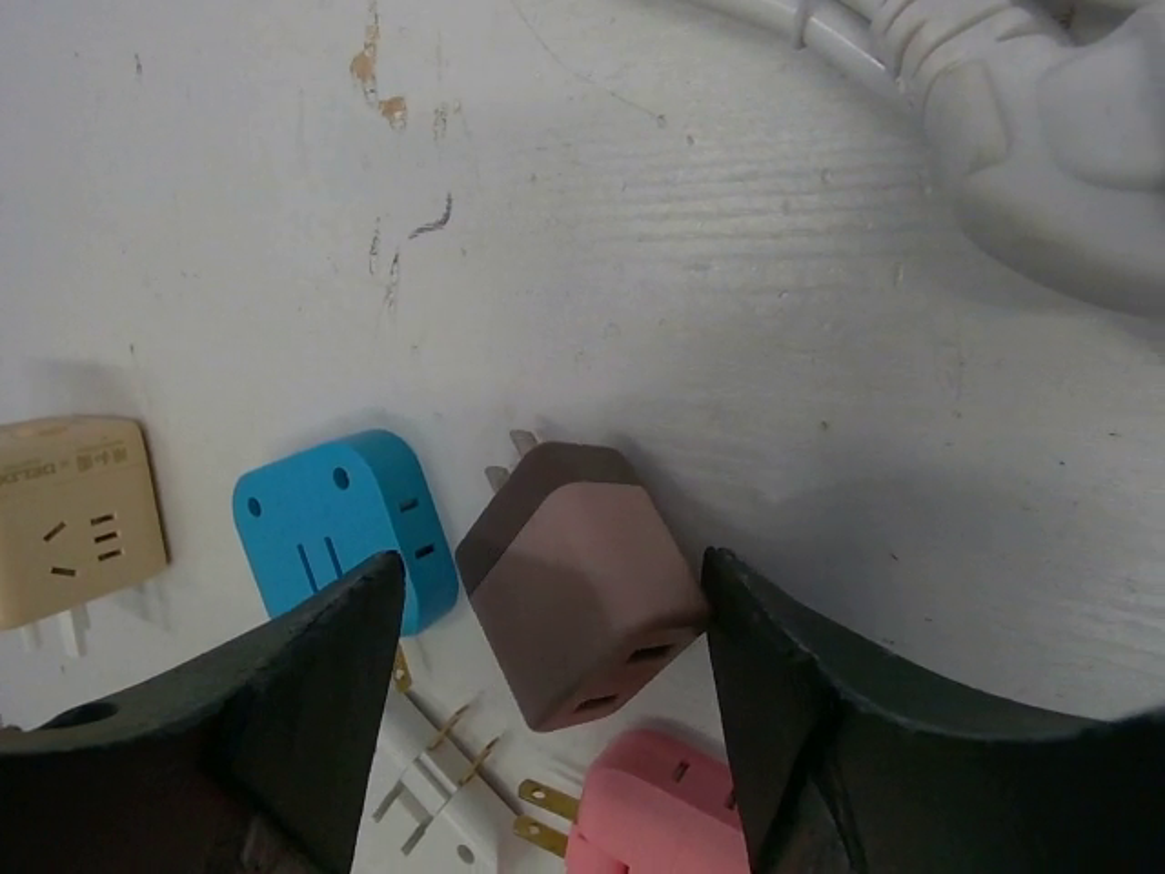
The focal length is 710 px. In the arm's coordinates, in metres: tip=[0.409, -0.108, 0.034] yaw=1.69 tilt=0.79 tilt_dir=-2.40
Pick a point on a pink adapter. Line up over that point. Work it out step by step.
Pink adapter: pixel (665, 813)
Where the gripper would land: (555, 560)
Gap right in the image ~ 0.024 m
Gap up in the image ~ -0.056 m
Image right, in the arm's axes = (cos(yaw), sin(yaw)) = (cos(1.69), sin(1.69)) = (-0.119, 0.993)
Image up, in the arm's axes = (-sin(yaw), cos(yaw)) = (-0.993, -0.119)
Move = gap right * image right + gap up * image up = 0.024 * (-0.119, 0.993) + (-0.056) * (-0.993, -0.119) = (0.053, 0.030) m
New position = tip + move = (0.409, -0.108) + (0.053, 0.030) = (0.462, -0.078) m
Distance to move = sqrt(0.053**2 + 0.030**2) = 0.061 m
Already lined up (within 0.02 m)? 0.061 >= 0.02, so no
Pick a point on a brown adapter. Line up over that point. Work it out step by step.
Brown adapter: pixel (579, 601)
Where the gripper would land: (555, 560)
Gap right in the image ~ 0.015 m
Gap up in the image ~ 0.000 m
Image right, in the arm's axes = (cos(yaw), sin(yaw)) = (cos(1.69), sin(1.69)) = (-0.119, 0.993)
Image up, in the arm's axes = (-sin(yaw), cos(yaw)) = (-0.993, -0.119)
Move = gap right * image right + gap up * image up = 0.015 * (-0.119, 0.993) + 0.000 * (-0.993, -0.119) = (-0.002, 0.015) m
New position = tip + move = (0.409, -0.108) + (-0.002, 0.015) = (0.407, -0.093) m
Distance to move = sqrt((-0.002)**2 + 0.015**2) = 0.015 m
Already lined up (within 0.02 m)? 0.015 < 0.02, so yes
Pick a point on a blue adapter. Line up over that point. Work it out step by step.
Blue adapter: pixel (337, 528)
Where the gripper would land: (555, 560)
Gap right in the image ~ -0.070 m
Gap up in the image ~ -0.008 m (measured in the arm's xy plane; from this camera angle, the point appears above the landing spot)
Image right, in the arm's axes = (cos(yaw), sin(yaw)) = (cos(1.69), sin(1.69)) = (-0.119, 0.993)
Image up, in the arm's axes = (-sin(yaw), cos(yaw)) = (-0.993, -0.119)
Move = gap right * image right + gap up * image up = -0.070 * (-0.119, 0.993) + (-0.008) * (-0.993, -0.119) = (0.016, -0.069) m
New position = tip + move = (0.409, -0.108) + (0.016, -0.069) = (0.425, -0.177) m
Distance to move = sqrt(0.016**2 + (-0.069)**2) = 0.071 m
Already lined up (within 0.02 m)? 0.071 >= 0.02, so no
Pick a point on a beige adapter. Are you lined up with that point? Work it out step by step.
Beige adapter: pixel (73, 519)
Where the gripper would land: (555, 560)
Gap right in the image ~ -0.177 m
Gap up in the image ~ -0.019 m (measured in the arm's xy plane; from this camera angle, the point appears above the landing spot)
Image right, in the arm's axes = (cos(yaw), sin(yaw)) = (cos(1.69), sin(1.69)) = (-0.119, 0.993)
Image up, in the arm's axes = (-sin(yaw), cos(yaw)) = (-0.993, -0.119)
Move = gap right * image right + gap up * image up = -0.177 * (-0.119, 0.993) + (-0.019) * (-0.993, -0.119) = (0.040, -0.173) m
New position = tip + move = (0.409, -0.108) + (0.040, -0.173) = (0.449, -0.281) m
Distance to move = sqrt(0.040**2 + (-0.173)**2) = 0.178 m
Lined up (within 0.02 m)? 0.178 >= 0.02, so no
